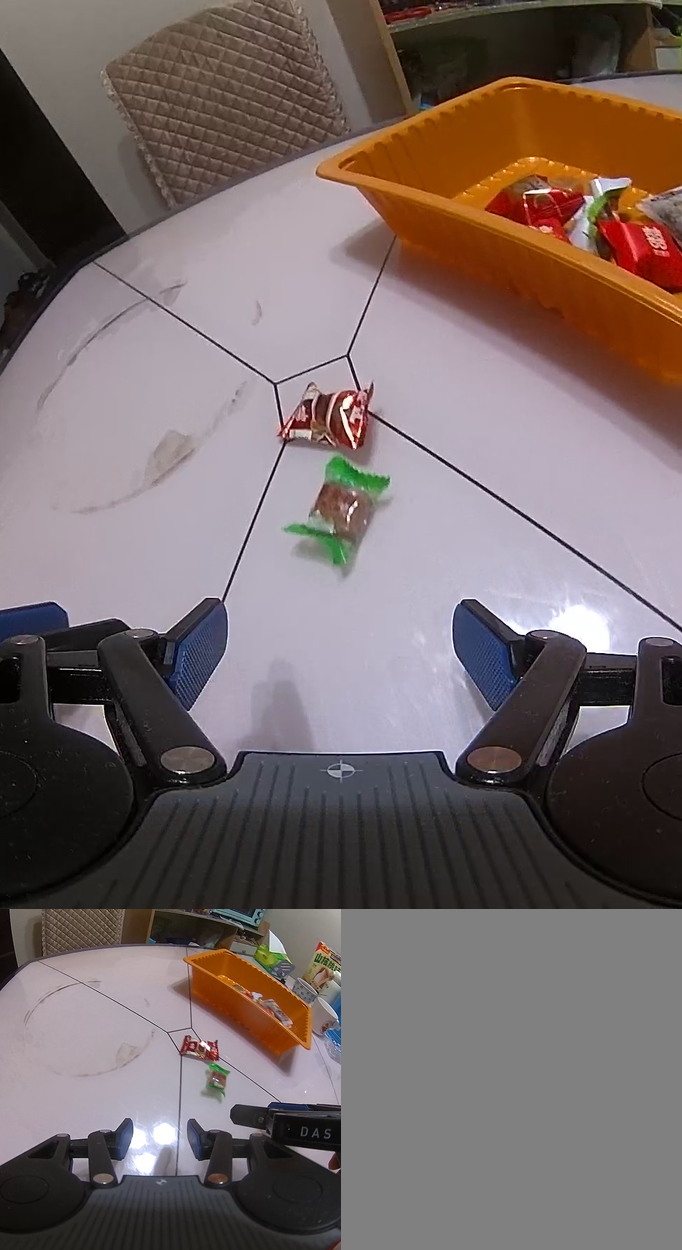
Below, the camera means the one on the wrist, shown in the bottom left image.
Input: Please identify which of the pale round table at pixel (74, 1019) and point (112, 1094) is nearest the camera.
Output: point (112, 1094)
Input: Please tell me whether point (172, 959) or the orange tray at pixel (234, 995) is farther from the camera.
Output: point (172, 959)
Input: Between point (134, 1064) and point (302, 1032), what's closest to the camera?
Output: point (134, 1064)
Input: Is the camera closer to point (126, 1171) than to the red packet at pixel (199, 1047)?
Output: yes
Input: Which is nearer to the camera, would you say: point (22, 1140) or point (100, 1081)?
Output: point (22, 1140)
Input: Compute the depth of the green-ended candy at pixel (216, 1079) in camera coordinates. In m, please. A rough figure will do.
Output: 0.25
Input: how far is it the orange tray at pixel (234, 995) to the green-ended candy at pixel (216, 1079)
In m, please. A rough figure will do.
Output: 0.16
